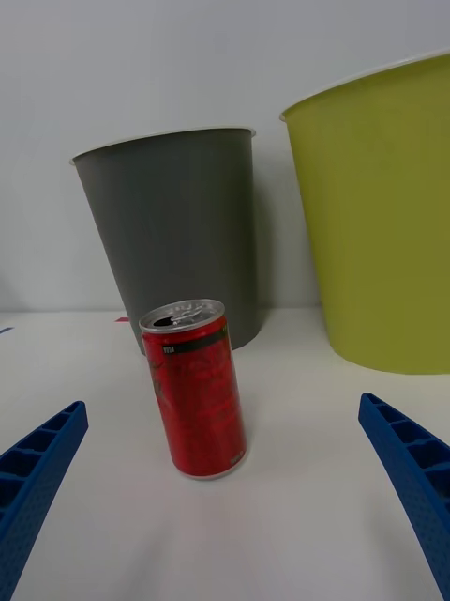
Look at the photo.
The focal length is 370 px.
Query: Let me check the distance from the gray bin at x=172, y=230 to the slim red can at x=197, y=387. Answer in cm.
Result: 18.9 cm
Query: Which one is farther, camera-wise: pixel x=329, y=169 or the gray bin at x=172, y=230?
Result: the gray bin at x=172, y=230
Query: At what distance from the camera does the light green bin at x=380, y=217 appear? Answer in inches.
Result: 10.6 in
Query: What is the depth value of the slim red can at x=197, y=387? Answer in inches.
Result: 8.2 in
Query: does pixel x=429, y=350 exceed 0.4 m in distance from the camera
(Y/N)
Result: N
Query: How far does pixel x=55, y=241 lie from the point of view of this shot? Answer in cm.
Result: 67.0 cm
